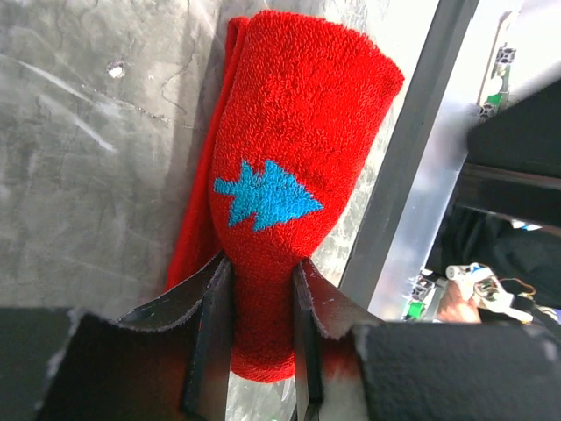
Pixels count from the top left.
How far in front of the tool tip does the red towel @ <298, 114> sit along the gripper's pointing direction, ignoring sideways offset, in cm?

Around 1.0 cm forward.

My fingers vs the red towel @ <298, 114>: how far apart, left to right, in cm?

For the red towel @ <298, 114>: 1.2 cm right.

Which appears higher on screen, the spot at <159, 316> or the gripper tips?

The gripper tips are higher in the picture.

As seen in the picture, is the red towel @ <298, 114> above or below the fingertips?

In the picture, the red towel @ <298, 114> is above the fingertips.

